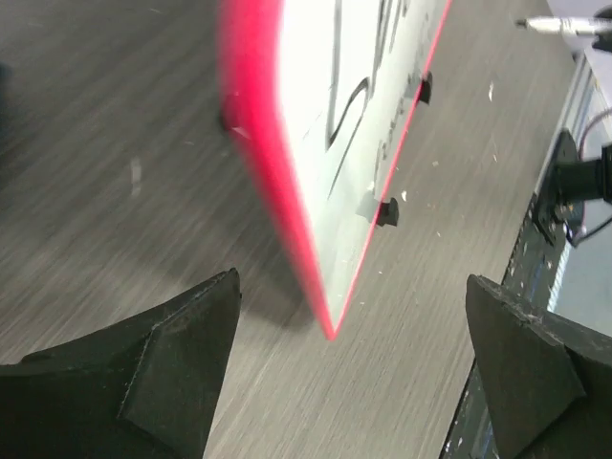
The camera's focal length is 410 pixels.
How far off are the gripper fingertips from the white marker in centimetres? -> 23.3
